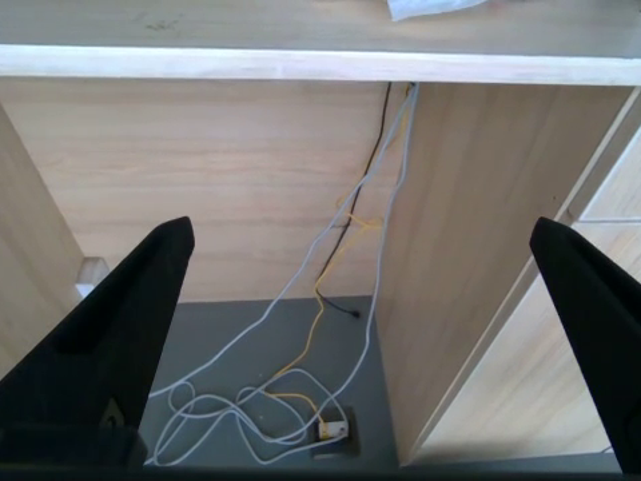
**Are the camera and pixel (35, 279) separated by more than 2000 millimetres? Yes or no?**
No.

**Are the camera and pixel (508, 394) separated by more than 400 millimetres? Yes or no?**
Yes.

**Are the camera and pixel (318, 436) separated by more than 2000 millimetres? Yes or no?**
No.

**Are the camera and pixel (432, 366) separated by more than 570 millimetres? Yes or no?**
Yes.

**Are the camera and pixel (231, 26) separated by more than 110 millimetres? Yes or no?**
Yes.

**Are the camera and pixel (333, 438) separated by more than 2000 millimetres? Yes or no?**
No.

